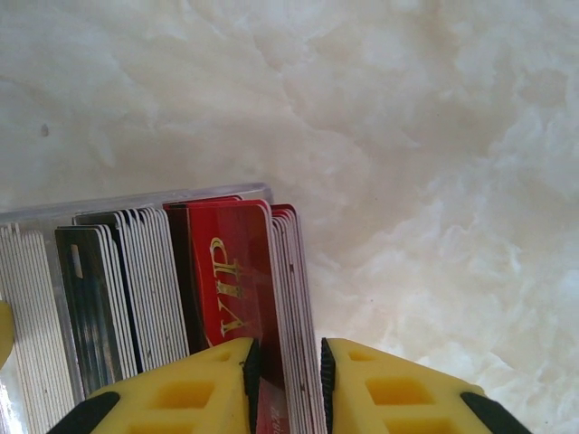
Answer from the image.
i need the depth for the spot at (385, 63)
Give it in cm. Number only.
18.4
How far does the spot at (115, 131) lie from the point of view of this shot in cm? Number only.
15.4
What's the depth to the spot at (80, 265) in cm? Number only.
9.1
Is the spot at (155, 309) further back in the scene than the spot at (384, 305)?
nope
